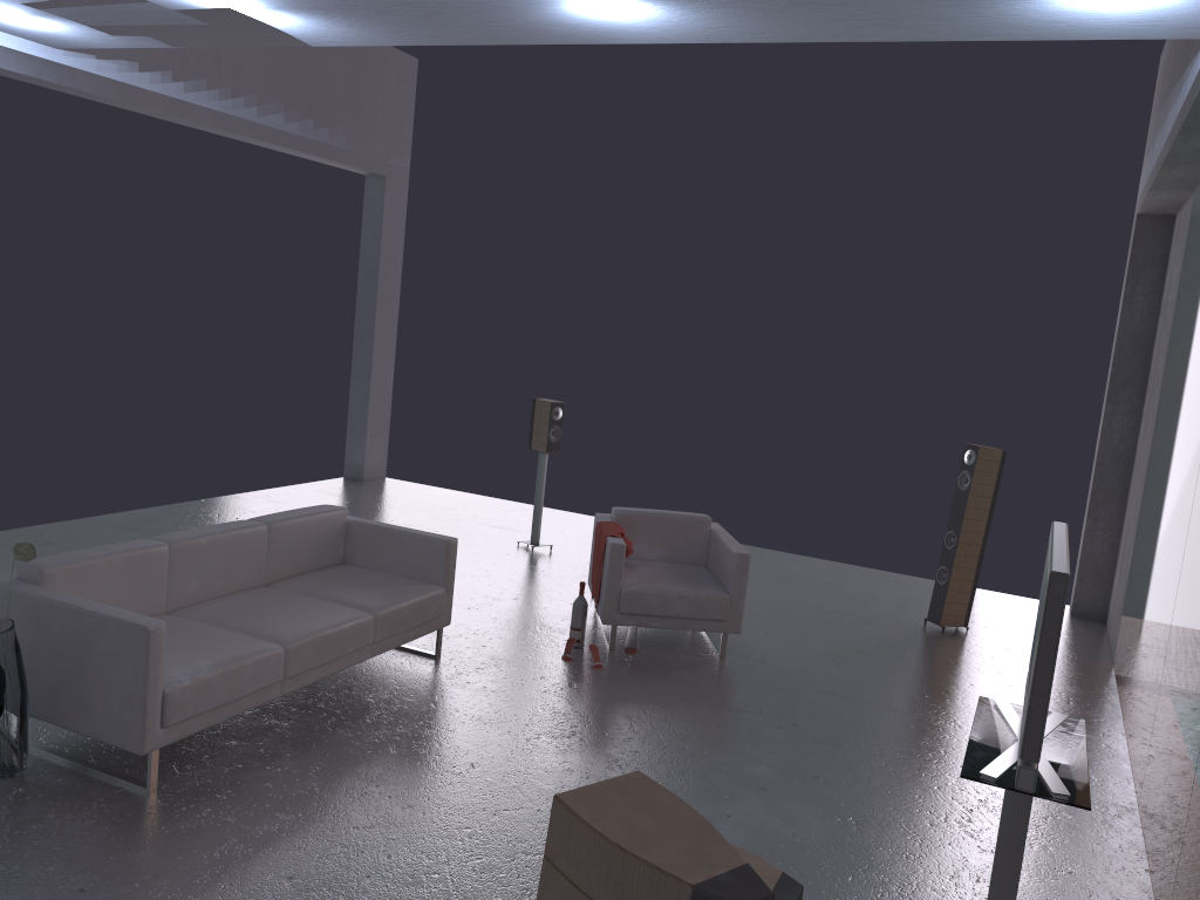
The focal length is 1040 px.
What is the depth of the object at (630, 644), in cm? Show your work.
Edges: (633, 626), (630, 663)
Real size ≈ 23.8 cm
Size in the image = sqrt((633 - 630)^2 + (663 - 626)^2) = 37 px
Distance = focal length * real size / size in the image = 1040 * 23.8 / 37 = 669.0 cm
